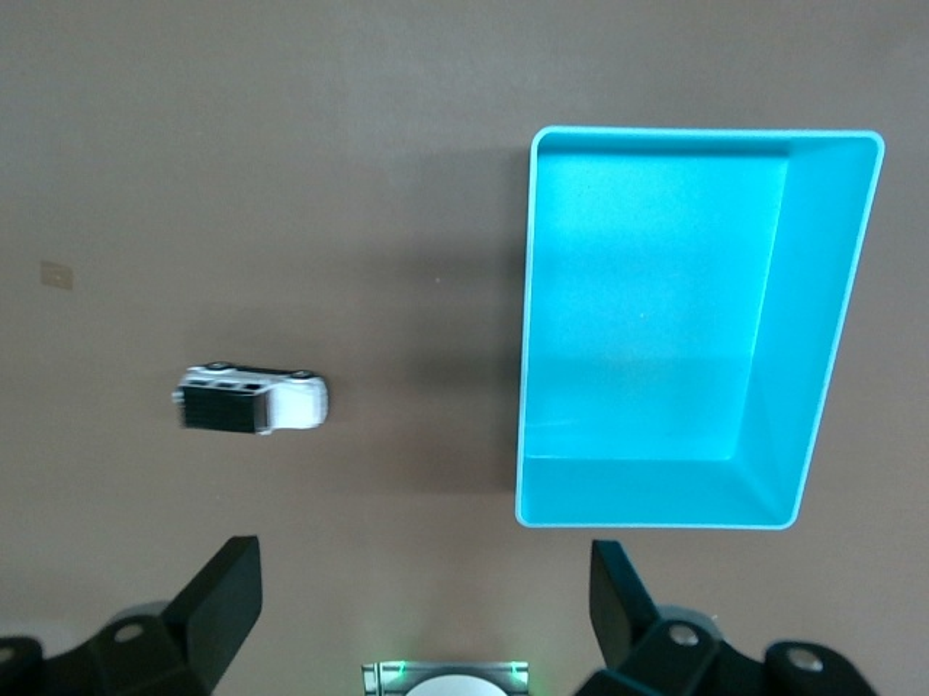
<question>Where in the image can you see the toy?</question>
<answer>(250,402)</answer>
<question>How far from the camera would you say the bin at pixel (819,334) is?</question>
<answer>Roughly 0.438 m</answer>
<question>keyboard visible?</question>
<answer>Nope</answer>
